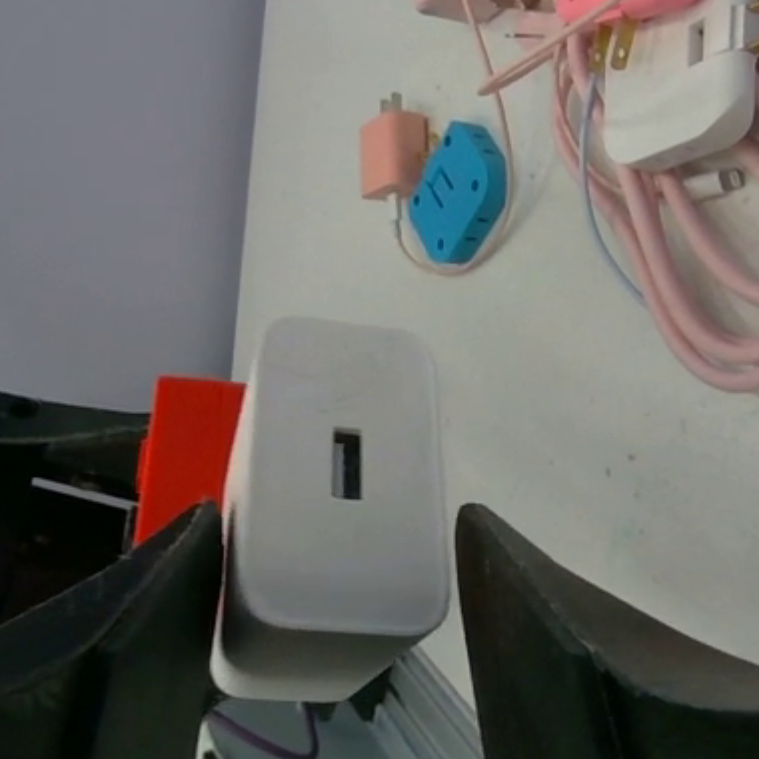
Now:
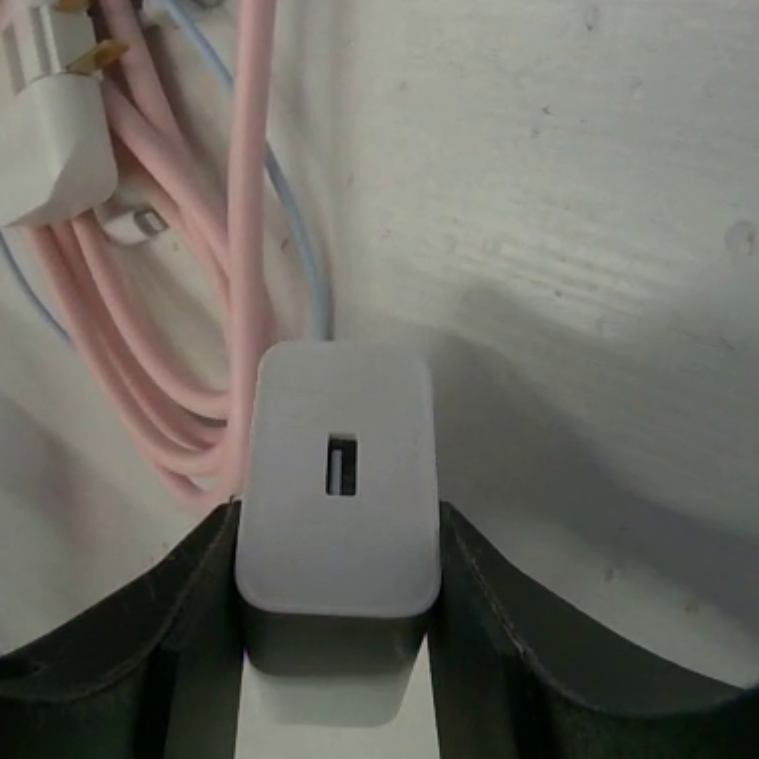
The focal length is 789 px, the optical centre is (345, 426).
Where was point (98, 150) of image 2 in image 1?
[747, 106]
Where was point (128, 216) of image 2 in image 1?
[712, 174]
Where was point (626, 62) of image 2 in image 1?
out of view
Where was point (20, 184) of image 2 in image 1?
[666, 130]
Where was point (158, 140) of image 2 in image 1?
out of view
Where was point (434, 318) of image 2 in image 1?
out of view
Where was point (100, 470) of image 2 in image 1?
[577, 395]
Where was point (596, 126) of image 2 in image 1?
out of view
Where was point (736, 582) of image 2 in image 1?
out of view
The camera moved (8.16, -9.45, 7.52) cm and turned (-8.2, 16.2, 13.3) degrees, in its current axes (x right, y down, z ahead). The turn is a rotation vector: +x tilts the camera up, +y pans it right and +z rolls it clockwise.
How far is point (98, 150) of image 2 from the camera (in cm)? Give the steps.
In image 1: (747, 106)
Lens distortion: small
Without the rotation = (747, 106) rotated by (8.2, -16.2, -13.3) degrees = (423, -60)
Disparity in x = 423 - 98 = 325 px
Pixels from centre = 423 - 345 = 78 px
Depth = (focal length · move right - pixels from centre · move ahead) / disparity = (789 · 8.16 - 78 · 7.52) / 325 = (6438.24 - 586.56) / 325 = 5851.68 / 325 = 18.0 cm
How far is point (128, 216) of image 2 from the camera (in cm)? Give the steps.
In image 1: (712, 174)
Lens distortion: small
Without the rotation = (712, 174) rotated by (8.2, -16.2, -13.3) degrees = (405, 15)
Disparity in x = 405 - 128 = 277 px
Pixels from centre = 405 - 345 = 60 px
Depth = (focal length · move right - pixels from centre · move ahead) / disparity = (789 · 8.16 - 60 · 7.52) / 277 = (6438.24 - 451.2) / 277 = 5987.04 / 277 = 21.6 cm
